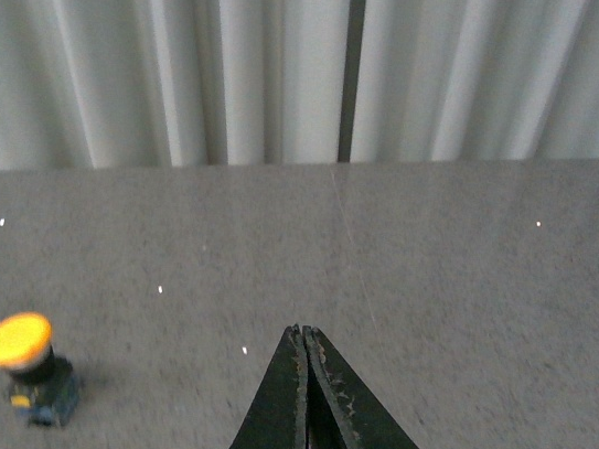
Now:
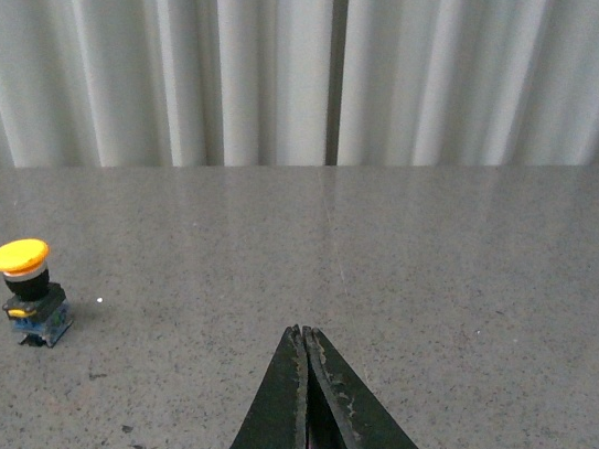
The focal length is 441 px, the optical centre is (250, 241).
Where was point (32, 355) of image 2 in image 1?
[41, 440]
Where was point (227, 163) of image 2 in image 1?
[231, 162]
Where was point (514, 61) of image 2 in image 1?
[549, 47]
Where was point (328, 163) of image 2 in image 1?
[340, 159]
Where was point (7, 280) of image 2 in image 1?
[7, 372]
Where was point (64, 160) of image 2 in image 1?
[52, 160]
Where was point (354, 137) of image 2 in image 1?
[370, 132]
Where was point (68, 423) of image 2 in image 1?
out of view
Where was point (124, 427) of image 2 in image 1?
out of view
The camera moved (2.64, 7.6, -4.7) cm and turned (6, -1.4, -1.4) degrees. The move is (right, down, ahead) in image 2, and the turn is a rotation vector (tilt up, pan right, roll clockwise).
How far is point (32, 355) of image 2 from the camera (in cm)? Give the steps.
In image 1: (41, 440)
Lens distortion: small
Without the rotation = (41, 440) rotated by (-6, 1.4, 1.4) degrees = (38, 490)
Shift in y = 490 − 355 = 135 px
Pixels from centre = 490 − 241 = 249 px
Depth = (focal length × move down − pixels from centre × move ahead) ÷ shift = (441 × 7.6 − 249 × (-4.7)) ÷ 135 = (3351.6 − (-1170.3)) ÷ 135 = 4521.9 ÷ 135 = 33.5 cm
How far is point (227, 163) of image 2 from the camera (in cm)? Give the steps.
In image 1: (231, 162)
Lens distortion: small
Without the rotation = (231, 162) rotated by (-6, 1.4, 1.4) degrees = (243, 209)
Shift in y = 209 − 163 = 46 px
Pixels from centre = 209 − 241 = -32 px
Depth = (focal length × move down − pixels from centre × move ahead) ÷ shift = (441 × 7.6 − (-32) × (-4.7)) ÷ 46 = (3351.6 − 150.4) ÷ 46 = 3201.2 ÷ 46 = 69.6 cm
